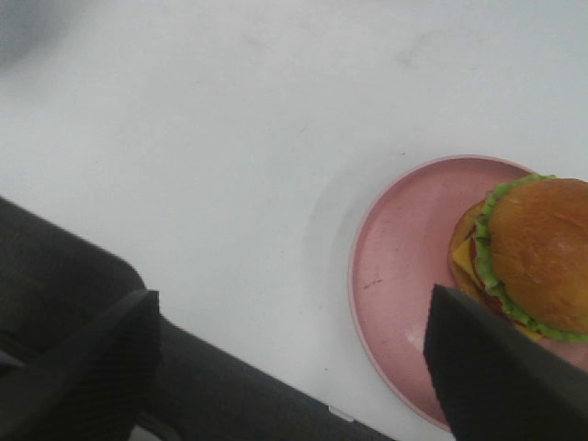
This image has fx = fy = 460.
* **depth difference (the spot at pixel x=439, y=302 farther than the spot at pixel x=482, y=348):** 2.1 cm.
* **the spot at pixel x=39, y=175 / the spot at pixel x=530, y=63 distance:** 45.4 cm.
* **the spot at pixel x=482, y=348 to the spot at pixel x=123, y=133 straight line:** 35.9 cm.
* **measured distance the spot at pixel x=439, y=302 to the spot at pixel x=454, y=353:** 1.3 cm.
* **range to the spot at pixel x=123, y=133:** 38.9 cm.
